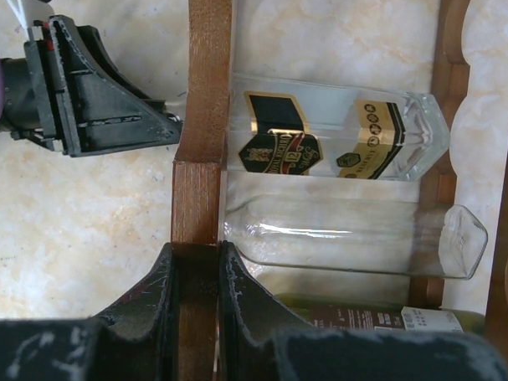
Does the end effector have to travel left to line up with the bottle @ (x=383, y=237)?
no
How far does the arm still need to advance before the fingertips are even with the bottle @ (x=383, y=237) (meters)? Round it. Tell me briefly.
0.12 m or so.
